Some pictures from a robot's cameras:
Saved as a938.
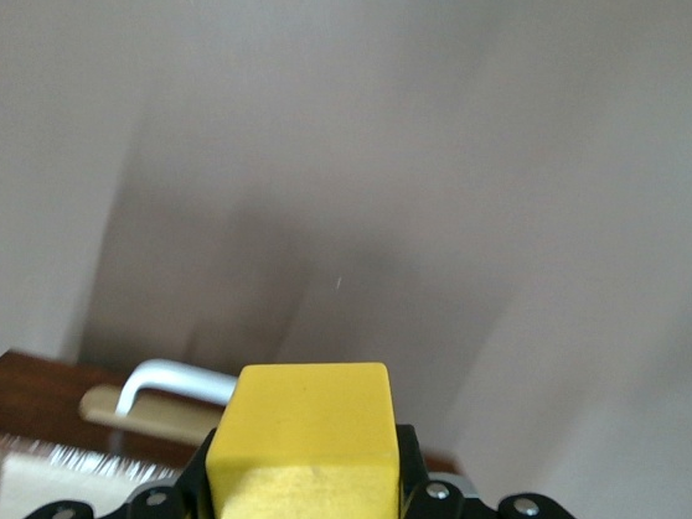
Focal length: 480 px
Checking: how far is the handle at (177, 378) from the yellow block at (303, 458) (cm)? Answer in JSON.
{"estimate_cm": 17.8}
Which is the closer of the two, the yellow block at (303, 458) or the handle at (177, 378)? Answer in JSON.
{"estimate": "yellow block"}
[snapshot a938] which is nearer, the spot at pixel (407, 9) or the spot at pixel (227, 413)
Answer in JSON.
{"estimate": "spot at pixel (227, 413)"}
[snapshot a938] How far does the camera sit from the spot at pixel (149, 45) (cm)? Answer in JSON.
{"estimate_cm": 34.1}
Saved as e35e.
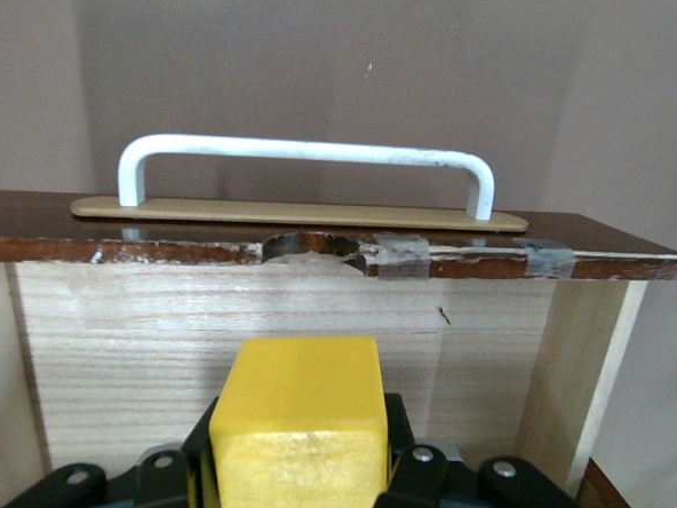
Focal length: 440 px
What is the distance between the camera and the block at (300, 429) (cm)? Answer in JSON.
{"estimate_cm": 11.9}
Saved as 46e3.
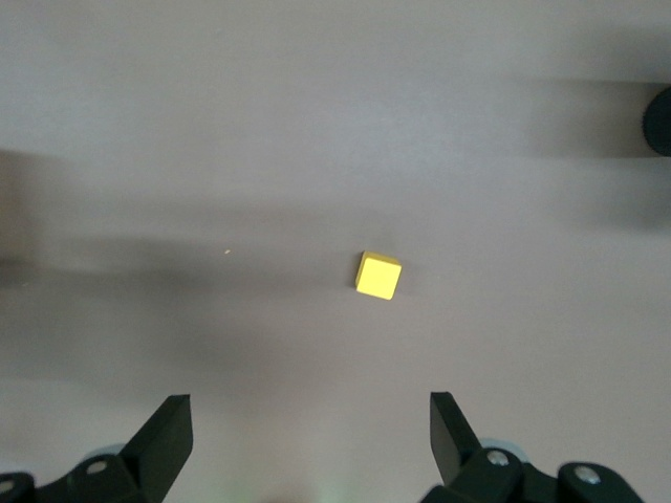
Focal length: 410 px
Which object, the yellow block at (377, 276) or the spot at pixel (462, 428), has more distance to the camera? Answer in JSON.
{"estimate": "yellow block at (377, 276)"}
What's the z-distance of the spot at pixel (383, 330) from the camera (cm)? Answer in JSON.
{"estimate_cm": 61.6}
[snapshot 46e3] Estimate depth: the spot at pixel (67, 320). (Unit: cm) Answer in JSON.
{"estimate_cm": 62.3}
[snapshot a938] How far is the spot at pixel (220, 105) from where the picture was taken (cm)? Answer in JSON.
{"estimate_cm": 35.9}
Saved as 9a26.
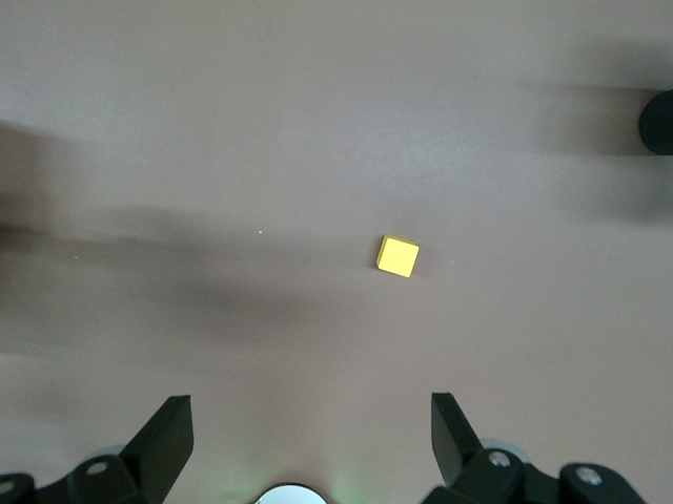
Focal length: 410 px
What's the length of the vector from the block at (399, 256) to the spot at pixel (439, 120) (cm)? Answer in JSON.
{"estimate_cm": 21.8}
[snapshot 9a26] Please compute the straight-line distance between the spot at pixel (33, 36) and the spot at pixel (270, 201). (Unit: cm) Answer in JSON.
{"estimate_cm": 44.0}
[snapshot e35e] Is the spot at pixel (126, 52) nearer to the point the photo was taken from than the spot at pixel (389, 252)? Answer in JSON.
{"estimate": false}
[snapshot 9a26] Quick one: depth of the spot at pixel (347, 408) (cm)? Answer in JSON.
{"estimate_cm": 70.2}
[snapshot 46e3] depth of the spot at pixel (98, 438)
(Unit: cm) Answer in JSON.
{"estimate_cm": 66.7}
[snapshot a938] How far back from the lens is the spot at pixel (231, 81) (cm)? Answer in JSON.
{"estimate_cm": 35.4}
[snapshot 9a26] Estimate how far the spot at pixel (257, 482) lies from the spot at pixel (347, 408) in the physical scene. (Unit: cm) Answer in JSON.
{"estimate_cm": 22.2}
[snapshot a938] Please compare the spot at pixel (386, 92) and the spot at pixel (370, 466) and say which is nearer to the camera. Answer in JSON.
{"estimate": "spot at pixel (370, 466)"}
